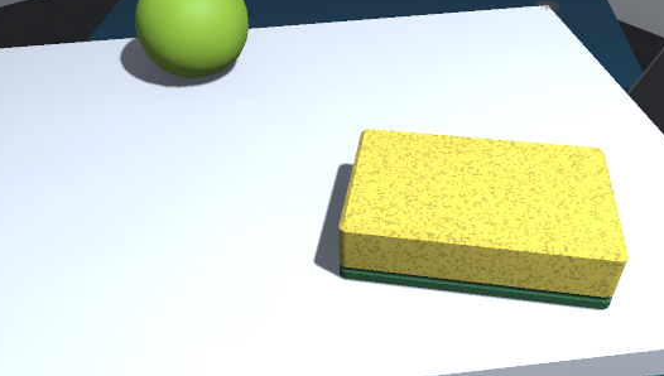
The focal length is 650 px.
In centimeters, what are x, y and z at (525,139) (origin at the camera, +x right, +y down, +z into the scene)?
(10.1, -2.5, 34.5)

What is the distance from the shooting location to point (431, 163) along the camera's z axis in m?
0.28

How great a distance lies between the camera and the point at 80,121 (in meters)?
0.36

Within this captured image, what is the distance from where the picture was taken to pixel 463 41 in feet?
1.41

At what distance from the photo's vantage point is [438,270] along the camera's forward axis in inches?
10.15

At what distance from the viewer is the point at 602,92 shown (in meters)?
0.38

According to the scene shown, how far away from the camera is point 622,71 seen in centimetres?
121.6

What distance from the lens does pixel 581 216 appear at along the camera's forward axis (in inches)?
10.03

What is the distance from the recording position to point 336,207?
0.31 meters

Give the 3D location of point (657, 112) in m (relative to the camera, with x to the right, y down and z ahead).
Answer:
(0.421, -0.097, 0.859)

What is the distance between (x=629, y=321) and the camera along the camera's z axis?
0.25 m
